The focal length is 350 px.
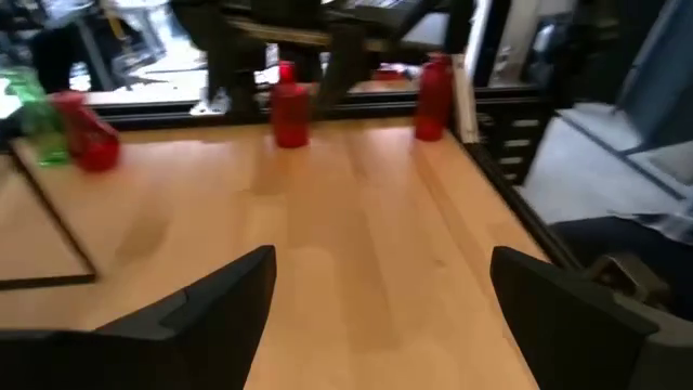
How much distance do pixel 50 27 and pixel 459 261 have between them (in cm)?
199.9

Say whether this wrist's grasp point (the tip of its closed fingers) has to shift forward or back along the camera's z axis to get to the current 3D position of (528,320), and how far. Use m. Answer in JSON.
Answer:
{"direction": "back", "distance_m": 0.022}

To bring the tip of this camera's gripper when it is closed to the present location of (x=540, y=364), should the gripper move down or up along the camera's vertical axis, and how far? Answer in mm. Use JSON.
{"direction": "down", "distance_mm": 21}

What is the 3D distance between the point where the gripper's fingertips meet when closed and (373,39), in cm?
20.7

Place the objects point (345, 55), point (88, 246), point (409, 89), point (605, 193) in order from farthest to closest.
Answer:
point (605, 193), point (409, 89), point (88, 246), point (345, 55)

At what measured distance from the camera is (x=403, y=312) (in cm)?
32.7

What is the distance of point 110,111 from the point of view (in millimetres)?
599

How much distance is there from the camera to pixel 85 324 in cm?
30.8

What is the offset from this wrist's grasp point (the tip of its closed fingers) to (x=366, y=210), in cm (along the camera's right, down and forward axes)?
(1.1, -0.4, 32.9)

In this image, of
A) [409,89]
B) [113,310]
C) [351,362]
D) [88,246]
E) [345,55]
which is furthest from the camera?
[409,89]

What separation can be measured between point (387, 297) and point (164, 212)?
11.30 inches

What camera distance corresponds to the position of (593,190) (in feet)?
5.907

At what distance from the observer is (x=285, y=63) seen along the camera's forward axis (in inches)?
19.89

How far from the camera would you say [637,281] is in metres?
0.293

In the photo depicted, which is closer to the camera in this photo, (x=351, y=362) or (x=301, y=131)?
(x=351, y=362)

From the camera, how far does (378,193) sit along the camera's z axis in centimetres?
46.4

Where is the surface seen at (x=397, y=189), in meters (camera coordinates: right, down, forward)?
(0.065, -0.013, 0.474)

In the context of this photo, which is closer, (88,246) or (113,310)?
(113,310)

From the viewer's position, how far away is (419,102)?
55.8cm

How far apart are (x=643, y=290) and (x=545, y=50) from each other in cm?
54.2

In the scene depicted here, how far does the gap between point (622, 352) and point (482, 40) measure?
6.708 feet

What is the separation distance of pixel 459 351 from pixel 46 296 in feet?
1.264

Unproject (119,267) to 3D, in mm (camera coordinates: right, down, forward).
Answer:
(-237, 71, 358)

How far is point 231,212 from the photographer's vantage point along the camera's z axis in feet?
1.404

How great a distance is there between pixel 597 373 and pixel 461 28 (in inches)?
23.23

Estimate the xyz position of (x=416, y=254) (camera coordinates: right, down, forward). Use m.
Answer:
(0.073, 0.061, 0.383)
